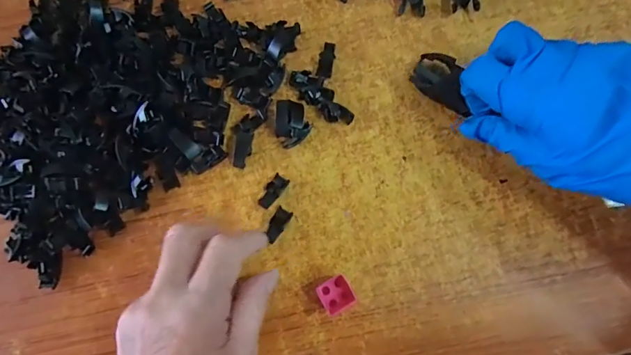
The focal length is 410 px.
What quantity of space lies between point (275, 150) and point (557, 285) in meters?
0.22

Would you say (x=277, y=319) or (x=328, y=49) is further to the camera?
(x=328, y=49)

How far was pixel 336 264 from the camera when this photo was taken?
0.28 metres

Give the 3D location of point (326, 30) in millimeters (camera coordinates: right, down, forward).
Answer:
(9, -116, 322)

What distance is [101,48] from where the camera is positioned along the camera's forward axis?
30.3 centimetres

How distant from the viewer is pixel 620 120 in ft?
0.68

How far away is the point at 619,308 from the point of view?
271 mm

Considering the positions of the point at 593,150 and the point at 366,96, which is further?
the point at 366,96

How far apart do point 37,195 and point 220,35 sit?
17.4 centimetres

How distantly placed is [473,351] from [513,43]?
0.20 meters

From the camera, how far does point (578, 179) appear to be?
0.739ft

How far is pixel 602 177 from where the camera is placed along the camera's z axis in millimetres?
216

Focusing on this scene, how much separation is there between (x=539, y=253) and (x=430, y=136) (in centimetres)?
11.0

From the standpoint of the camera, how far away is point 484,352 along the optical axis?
0.27 m

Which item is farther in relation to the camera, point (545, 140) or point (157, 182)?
point (157, 182)

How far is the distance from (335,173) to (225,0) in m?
0.17

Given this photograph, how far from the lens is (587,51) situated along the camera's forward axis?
0.23 m

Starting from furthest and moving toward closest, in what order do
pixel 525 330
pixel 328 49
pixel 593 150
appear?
pixel 328 49, pixel 525 330, pixel 593 150

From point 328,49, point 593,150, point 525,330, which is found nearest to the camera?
point 593,150

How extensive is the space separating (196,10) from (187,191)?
0.14m

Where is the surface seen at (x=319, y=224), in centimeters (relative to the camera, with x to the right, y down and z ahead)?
(0.3, 3.4, 29.0)

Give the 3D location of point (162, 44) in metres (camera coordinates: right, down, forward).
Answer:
(-0.116, -0.101, 0.308)

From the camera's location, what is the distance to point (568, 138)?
221mm
